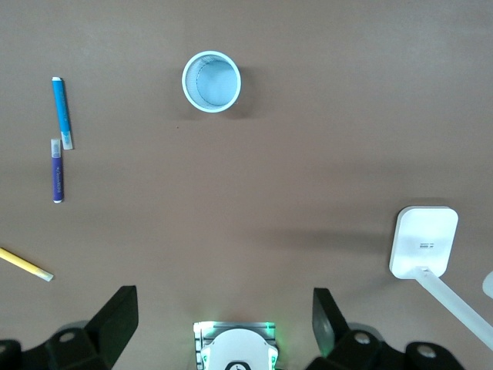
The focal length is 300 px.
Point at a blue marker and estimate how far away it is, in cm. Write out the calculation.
Pixel: (58, 90)
Endpoints: (56, 77), (68, 149)
Size in pixels = √((68 - 56)² + (149 - 77)²) = 73 px
Real size ≈ 13.2 cm
Depth = focal length · real size / size in pixels = 300 · 13.2 / 73 = 54.2 cm
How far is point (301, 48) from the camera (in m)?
0.524
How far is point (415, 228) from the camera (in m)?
0.612
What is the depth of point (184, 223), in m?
0.632
